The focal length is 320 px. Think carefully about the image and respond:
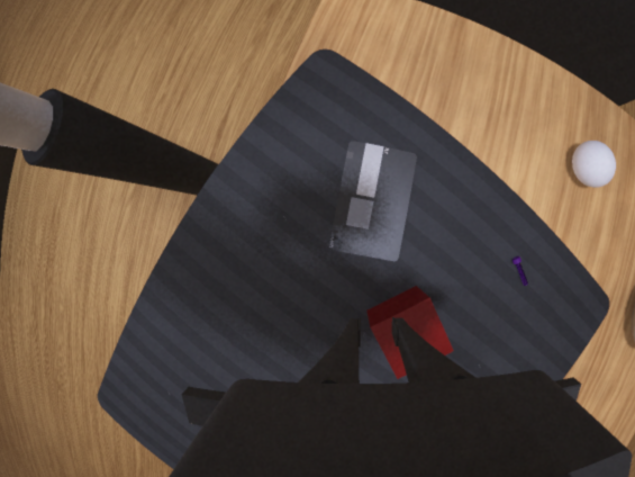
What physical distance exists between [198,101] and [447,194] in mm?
965

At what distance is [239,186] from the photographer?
0.813 ft

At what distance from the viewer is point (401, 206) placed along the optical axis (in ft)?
0.77

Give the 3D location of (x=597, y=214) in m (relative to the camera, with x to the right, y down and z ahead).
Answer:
(0.263, -0.026, 0.216)

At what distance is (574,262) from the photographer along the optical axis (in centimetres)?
22.0

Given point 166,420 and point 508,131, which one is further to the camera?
point 166,420

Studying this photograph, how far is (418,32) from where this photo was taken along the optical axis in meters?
0.23

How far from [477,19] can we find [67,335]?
1716 mm

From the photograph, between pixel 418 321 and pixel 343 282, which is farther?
pixel 343 282

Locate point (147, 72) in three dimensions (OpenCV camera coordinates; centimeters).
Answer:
(-64.9, -61.1, 96.0)

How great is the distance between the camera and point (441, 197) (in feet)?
0.76

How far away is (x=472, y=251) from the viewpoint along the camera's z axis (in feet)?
0.76

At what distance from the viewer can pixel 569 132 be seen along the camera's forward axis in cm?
21.7

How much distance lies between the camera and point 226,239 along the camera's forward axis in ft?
0.82

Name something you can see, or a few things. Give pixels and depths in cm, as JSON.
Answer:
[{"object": "card", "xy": [373, 200], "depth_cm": 23.7}, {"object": "cube", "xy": [416, 316], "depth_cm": 19.5}, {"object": "bolt", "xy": [520, 269], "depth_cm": 22.1}, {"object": "ball", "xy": [593, 163], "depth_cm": 18.2}]

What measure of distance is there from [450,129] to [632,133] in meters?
0.23

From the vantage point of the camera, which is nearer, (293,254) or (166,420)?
(293,254)

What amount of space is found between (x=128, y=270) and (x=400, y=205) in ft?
3.49
